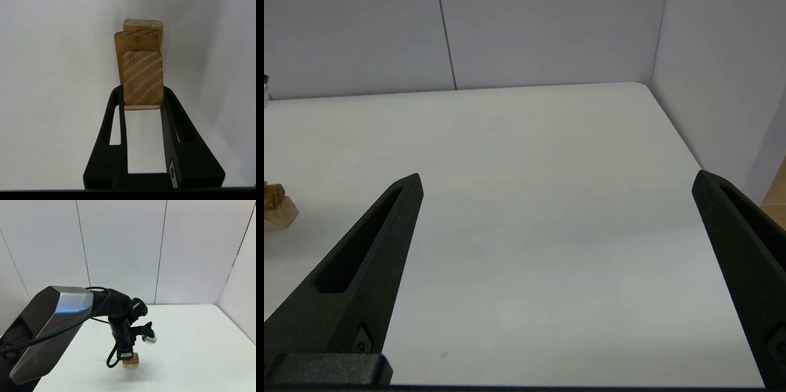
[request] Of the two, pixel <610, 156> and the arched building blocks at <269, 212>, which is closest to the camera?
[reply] arched building blocks at <269, 212>
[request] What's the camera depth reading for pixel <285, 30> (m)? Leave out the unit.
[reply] 0.606
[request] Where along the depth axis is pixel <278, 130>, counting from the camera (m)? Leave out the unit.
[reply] 0.615
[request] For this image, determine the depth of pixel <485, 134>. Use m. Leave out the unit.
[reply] 0.561
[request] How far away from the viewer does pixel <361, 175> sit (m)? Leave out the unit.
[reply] 0.490
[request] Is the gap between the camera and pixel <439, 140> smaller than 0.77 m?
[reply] Yes
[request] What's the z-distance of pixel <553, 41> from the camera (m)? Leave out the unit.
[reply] 0.623
